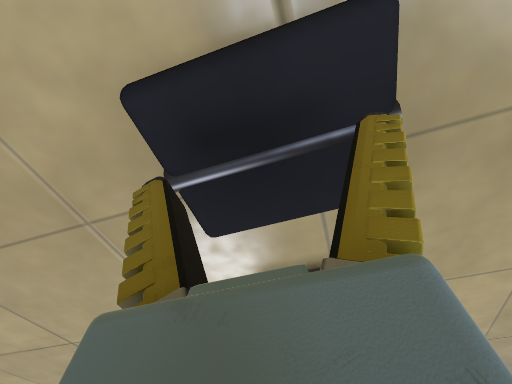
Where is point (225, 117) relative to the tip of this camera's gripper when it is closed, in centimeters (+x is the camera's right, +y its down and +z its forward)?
(-3.3, -6.0, 9.6)

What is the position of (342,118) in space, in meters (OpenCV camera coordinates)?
(0.086, -0.073, 0.238)

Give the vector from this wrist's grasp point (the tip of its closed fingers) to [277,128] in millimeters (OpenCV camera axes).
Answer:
(19, -51, 104)

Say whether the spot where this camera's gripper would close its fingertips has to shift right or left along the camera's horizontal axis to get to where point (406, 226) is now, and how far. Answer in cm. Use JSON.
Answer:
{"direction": "right", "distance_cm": 3.7}

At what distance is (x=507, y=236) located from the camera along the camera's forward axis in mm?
576

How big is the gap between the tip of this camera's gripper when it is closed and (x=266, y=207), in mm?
172

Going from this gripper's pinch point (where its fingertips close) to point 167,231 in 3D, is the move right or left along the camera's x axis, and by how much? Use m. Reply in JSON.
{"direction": "left", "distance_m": 0.039}

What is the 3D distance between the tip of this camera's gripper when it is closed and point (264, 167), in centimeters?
13.3

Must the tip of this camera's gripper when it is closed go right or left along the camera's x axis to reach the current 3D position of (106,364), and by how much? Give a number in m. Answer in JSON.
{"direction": "left", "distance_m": 0.033}

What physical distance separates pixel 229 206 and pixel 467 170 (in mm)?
469

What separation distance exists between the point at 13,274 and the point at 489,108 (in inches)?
43.97

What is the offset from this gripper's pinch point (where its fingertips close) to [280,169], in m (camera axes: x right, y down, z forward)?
(0.025, -0.012, 0.134)

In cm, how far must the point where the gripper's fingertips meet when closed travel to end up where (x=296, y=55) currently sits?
12.5

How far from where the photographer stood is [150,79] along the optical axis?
221 mm

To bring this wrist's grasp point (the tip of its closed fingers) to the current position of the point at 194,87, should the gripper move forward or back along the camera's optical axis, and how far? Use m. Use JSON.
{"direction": "forward", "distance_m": 0.079}

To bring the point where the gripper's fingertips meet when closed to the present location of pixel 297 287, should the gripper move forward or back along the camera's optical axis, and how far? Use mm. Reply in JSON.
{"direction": "back", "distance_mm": 91}

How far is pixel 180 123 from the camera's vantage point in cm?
23.9

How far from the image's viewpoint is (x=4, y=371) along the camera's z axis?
1083mm

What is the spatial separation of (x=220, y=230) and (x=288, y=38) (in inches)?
9.31

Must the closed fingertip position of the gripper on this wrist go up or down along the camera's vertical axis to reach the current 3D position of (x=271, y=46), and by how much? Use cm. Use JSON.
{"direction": "up", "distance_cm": 10.8}
